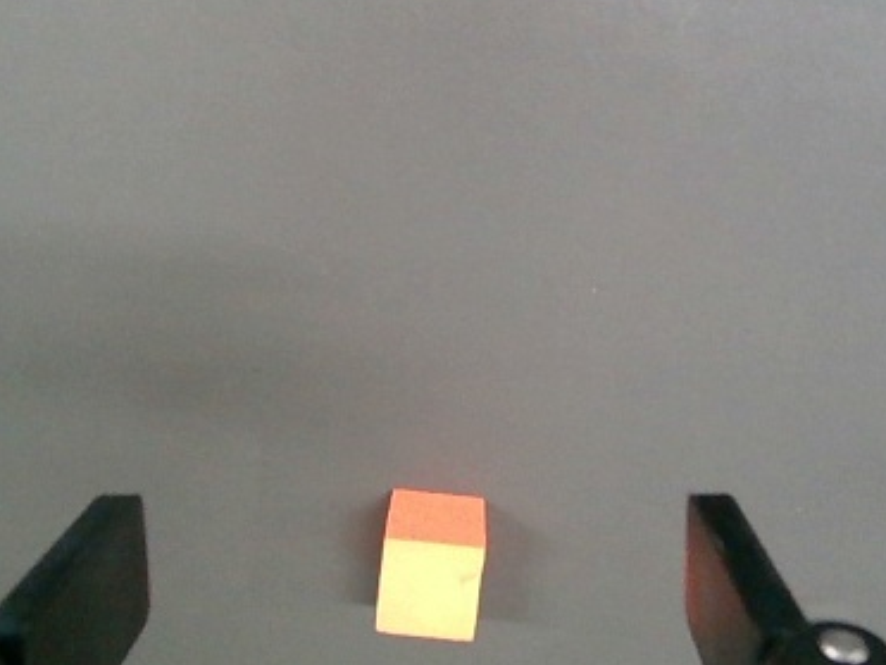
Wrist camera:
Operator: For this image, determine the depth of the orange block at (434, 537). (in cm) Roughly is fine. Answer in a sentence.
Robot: The distance between the camera and the orange block at (434, 537) comes out to 55 cm.
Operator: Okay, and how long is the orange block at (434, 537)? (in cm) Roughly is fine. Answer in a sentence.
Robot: At full length, the orange block at (434, 537) measures close to 8 cm.
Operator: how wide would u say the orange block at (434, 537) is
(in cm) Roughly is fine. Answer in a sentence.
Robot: To fit around the orange block at (434, 537), the fingers should spread 6 cm.
